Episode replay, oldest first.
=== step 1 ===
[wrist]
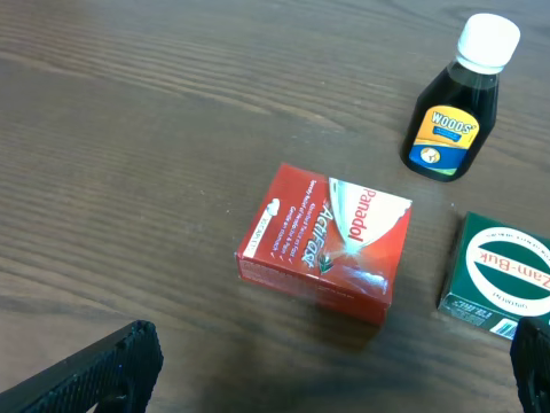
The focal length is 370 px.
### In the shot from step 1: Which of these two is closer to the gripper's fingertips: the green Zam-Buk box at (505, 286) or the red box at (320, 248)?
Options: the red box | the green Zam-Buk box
the red box

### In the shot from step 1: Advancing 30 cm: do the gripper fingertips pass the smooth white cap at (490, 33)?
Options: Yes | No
Yes

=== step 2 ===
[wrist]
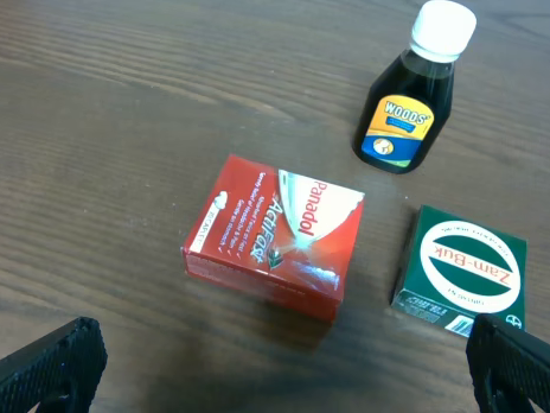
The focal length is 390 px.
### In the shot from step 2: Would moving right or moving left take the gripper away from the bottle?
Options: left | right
left

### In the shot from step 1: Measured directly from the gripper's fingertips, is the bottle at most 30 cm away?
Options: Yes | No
Yes

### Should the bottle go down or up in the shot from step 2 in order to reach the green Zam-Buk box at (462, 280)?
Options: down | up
down

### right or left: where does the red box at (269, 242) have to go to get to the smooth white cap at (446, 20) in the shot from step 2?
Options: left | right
right

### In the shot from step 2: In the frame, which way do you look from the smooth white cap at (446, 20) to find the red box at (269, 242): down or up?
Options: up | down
down

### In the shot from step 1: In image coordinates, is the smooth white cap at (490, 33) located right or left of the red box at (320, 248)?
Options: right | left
right

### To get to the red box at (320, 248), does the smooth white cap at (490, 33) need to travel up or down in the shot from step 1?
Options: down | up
down

